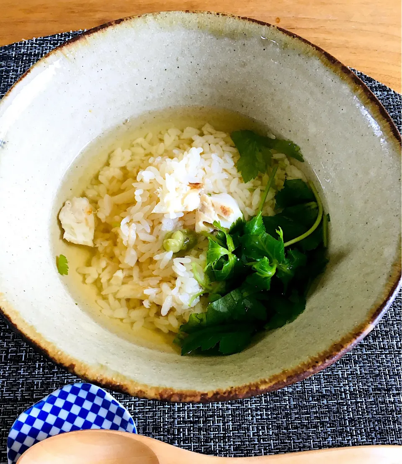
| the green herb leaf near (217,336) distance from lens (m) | 0.28 |
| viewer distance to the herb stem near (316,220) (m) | 0.30 |
